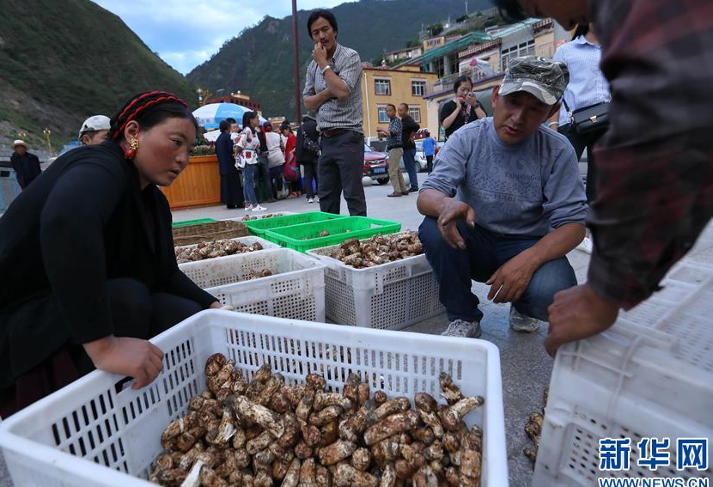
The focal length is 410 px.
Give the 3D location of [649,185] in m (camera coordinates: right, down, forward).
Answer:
(0.49, -0.10, 0.70)

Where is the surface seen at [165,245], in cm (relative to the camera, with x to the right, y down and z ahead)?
(-84, 1, 177)

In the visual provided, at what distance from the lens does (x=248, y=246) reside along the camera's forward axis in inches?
127

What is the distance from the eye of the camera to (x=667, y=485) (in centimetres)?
88

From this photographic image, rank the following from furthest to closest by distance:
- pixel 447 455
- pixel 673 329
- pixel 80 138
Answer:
pixel 80 138 → pixel 447 455 → pixel 673 329

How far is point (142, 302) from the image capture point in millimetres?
1527

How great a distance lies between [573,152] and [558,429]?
1.58 meters

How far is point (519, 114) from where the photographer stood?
2013 mm

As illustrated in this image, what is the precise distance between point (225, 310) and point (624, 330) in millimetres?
1321

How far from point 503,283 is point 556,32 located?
972 centimetres

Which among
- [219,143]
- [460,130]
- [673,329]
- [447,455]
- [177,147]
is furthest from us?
[219,143]

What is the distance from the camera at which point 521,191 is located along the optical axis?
7.26ft

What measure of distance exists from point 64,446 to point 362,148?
3253 millimetres

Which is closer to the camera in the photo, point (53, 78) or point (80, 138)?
point (80, 138)

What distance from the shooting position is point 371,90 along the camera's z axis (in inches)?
1649

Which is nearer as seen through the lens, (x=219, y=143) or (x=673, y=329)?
(x=673, y=329)

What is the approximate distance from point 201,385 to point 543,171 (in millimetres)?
1946

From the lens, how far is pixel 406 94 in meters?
44.6

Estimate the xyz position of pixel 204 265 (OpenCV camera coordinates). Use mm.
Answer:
(-989, 144, 2645)

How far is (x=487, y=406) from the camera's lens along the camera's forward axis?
40.4 inches

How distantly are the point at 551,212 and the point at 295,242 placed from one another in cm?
165

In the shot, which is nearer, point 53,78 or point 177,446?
point 177,446

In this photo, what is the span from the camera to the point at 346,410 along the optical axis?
139 centimetres
